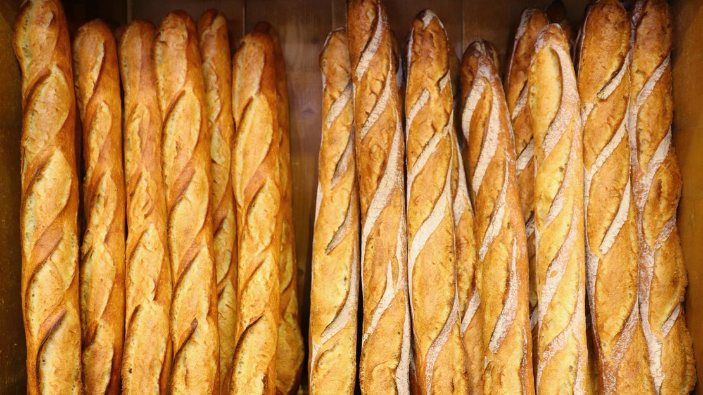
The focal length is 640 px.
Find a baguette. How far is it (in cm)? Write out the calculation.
Position in the image: (186, 207)
Edges: (178, 13), (200, 393)
Size in the image = sqrt((200 - 178)^2 + (393 - 13)^2) = 381 px
Real size: about 45.9 cm
Depth = focal length * real size / size in the image = 640 * 45.9 / 381 = 77.1 cm
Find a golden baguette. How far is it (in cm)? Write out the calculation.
Position in the image: (433, 212)
Edges: (424, 10), (439, 392)
Size in the image = sqrt((439 - 424)^2 + (392 - 10)^2) = 382 px
Real size: about 46.1 cm
Depth = focal length * real size / size in the image = 640 * 46.1 / 382 = 77.2 cm
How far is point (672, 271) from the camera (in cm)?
79.1
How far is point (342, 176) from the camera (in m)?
0.799
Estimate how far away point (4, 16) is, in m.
0.776
